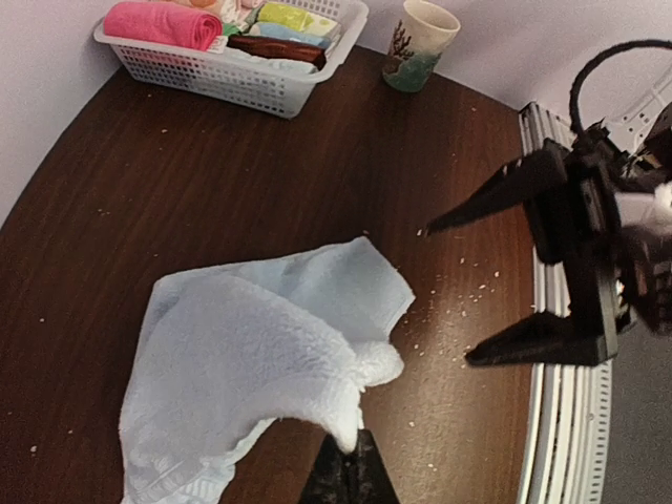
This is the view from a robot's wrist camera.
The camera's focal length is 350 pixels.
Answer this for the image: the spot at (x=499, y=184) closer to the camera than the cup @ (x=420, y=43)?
yes
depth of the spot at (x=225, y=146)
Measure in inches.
16.3 inches
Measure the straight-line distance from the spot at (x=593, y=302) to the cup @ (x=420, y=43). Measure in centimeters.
44.3 centimeters
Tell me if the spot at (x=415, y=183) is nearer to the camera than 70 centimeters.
yes
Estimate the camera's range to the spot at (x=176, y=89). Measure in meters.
0.438 meters
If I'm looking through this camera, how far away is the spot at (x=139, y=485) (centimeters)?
22.9 centimeters
